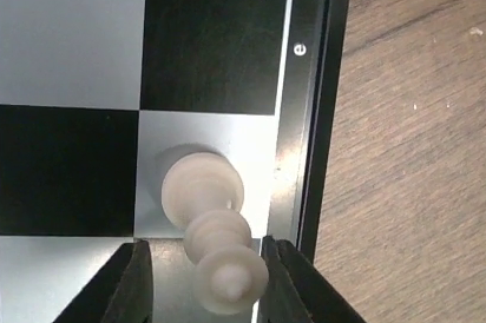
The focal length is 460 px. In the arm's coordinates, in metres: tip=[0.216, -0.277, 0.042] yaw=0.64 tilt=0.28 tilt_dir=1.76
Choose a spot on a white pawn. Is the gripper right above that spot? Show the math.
White pawn: pixel (203, 189)
Going straight down, the gripper lands at: (207, 267)
Gap right in the image: about 0.001 m
Gap up in the image: about 0.016 m
Image right, in the arm's axes = (cos(yaw), sin(yaw)) = (cos(0.64), sin(0.64)) = (0.802, 0.597)
Image up, in the arm's axes = (-sin(yaw), cos(yaw)) = (-0.597, 0.802)
Move = gap right * image right + gap up * image up = 0.001 * (0.802, 0.597) + 0.016 * (-0.597, 0.802) = (-0.009, 0.013) m
New position = tip + move = (0.216, -0.277) + (-0.009, 0.013) = (0.207, -0.264) m
Length of the move = sqrt((-0.009)^2 + 0.013^2) = 0.016 m
Lined up (within 0.02 m)? 0.016 < 0.02, so yes
